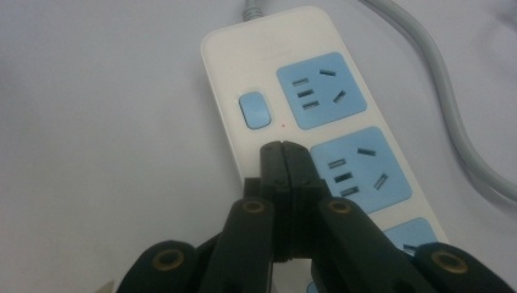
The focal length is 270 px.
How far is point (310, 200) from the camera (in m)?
0.076
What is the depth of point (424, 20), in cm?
17.5
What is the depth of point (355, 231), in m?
0.061
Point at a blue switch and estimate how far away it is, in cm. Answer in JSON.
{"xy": [254, 110], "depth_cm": 12.2}
